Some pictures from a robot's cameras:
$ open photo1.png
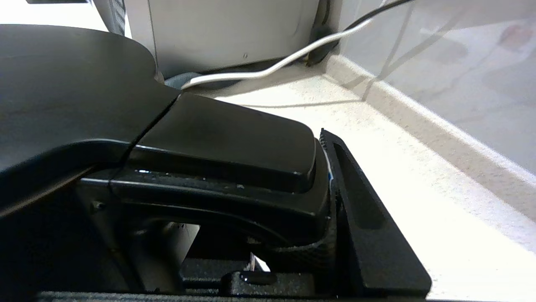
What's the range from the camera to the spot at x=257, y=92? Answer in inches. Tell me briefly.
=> The depth is 19.8 inches.
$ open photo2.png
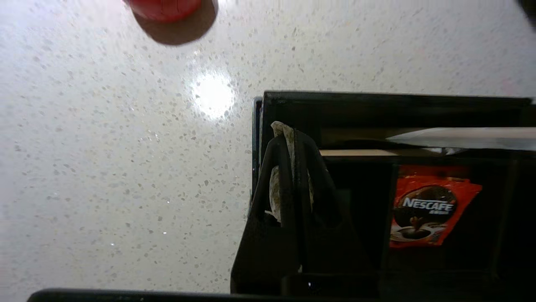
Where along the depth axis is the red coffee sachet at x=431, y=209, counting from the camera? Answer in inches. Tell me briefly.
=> Depth: 7.8 inches.
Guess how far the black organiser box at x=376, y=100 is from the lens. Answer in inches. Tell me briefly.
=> Estimated at 6.1 inches.
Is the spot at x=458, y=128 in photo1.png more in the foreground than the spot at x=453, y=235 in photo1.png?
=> No.
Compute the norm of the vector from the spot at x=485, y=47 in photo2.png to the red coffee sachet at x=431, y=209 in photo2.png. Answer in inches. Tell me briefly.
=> Roughly 6.8 inches in a straight line.
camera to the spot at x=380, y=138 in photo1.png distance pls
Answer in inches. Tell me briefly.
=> Roughly 17.6 inches from the viewpoint.
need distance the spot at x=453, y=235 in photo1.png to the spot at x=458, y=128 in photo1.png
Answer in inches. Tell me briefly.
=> Just about 7.1 inches.
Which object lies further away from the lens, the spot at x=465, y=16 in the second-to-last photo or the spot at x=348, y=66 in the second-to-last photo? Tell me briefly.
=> It's the spot at x=348, y=66 in the second-to-last photo.
